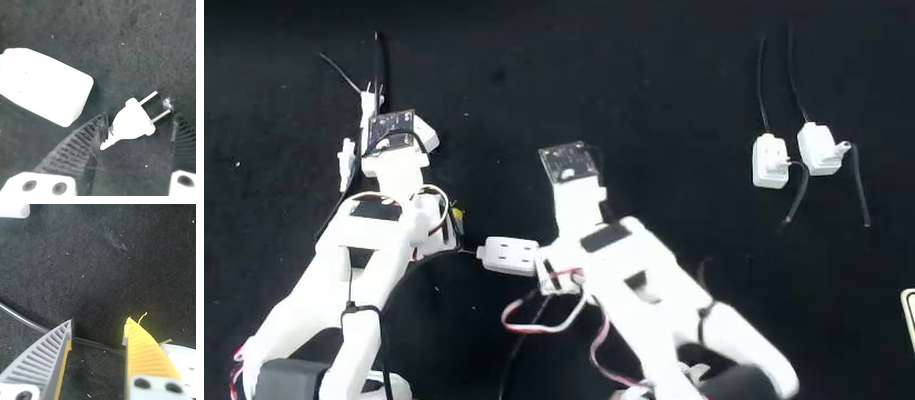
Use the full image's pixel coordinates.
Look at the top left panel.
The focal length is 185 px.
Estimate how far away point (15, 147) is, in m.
0.135
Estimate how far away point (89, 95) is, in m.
0.120
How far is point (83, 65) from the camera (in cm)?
11.5
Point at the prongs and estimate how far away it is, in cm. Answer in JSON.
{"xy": [148, 98], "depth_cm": 11.6}
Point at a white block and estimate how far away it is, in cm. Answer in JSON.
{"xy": [43, 92], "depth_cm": 10.0}
